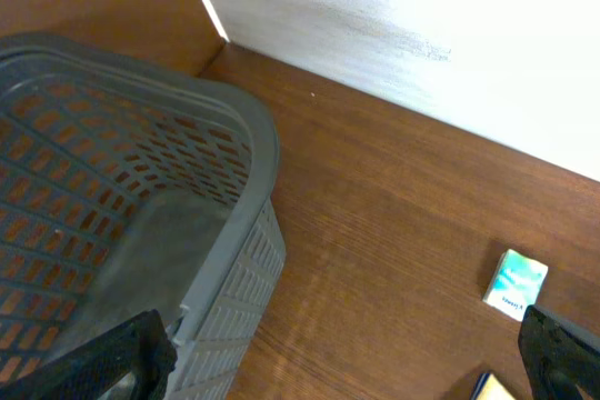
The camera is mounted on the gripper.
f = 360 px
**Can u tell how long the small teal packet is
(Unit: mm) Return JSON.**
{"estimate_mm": 78}

